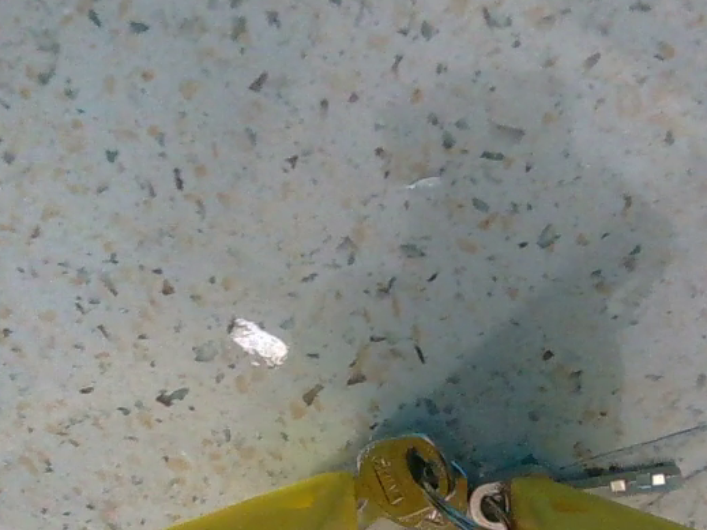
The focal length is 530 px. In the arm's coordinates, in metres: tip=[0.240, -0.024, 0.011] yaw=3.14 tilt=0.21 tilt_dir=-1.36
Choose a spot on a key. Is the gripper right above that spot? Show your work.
Key: at (398, 482)
Spot straight below the gripper: (430, 503)
Gap right in the picture ≈ -0.006 m
Gap up in the picture ≈ 0.006 m
Picture right, in the arm's axes = (cos(yaw), sin(yaw)) = (cos(3.14), sin(3.14)) = (-1.000, 0.002)
Picture up, in the arm's axes = (-sin(yaw), cos(yaw)) = (-0.002, -1.000)
Move = gap right × picture right + gap up × picture up = -0.006 × (-1.000, 0.002) + 0.006 × (-0.002, -1.000) = (0.006, -0.006) m
Target = tip + move = (0.240, -0.024) + (0.006, -0.006) = (0.246, -0.030) m
Distance to move = √(0.006² + (-0.006)²) = 0.008 m
Lined up (within 0.02 m)? 0.008 < 0.02, so yes
